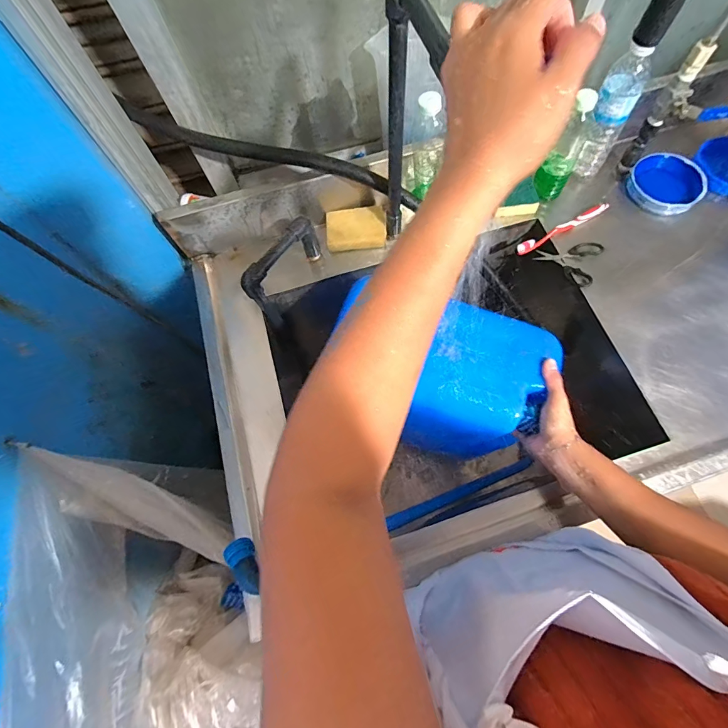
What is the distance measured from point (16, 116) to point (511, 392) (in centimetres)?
69.7

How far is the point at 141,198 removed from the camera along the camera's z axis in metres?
0.612

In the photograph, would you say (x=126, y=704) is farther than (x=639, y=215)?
No

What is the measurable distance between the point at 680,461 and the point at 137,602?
0.813 metres

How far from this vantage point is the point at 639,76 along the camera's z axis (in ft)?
1.791

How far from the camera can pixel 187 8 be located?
498mm

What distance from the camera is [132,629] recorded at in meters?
0.547

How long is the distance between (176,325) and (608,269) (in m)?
0.823

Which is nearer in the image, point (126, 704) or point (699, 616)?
point (699, 616)

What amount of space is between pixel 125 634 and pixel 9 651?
175 millimetres

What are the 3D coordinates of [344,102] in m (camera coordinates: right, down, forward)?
(-0.031, -0.456, 0.653)

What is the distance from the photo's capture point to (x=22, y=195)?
521mm

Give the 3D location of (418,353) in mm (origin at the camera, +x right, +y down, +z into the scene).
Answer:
(37, -7, 245)

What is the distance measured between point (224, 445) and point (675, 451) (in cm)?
64.8

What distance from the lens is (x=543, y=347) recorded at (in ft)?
1.687

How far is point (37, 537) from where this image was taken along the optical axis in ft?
1.424

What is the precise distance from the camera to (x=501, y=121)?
0.670ft

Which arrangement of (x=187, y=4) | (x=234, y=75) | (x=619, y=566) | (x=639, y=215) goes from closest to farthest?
(x=619, y=566)
(x=187, y=4)
(x=234, y=75)
(x=639, y=215)

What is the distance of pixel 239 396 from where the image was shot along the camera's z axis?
61.1 cm

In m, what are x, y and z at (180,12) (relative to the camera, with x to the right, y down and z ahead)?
(-0.238, -0.460, 0.500)

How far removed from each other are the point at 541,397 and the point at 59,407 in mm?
681

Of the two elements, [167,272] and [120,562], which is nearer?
[120,562]

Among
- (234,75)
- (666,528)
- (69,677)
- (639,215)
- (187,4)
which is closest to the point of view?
(666,528)
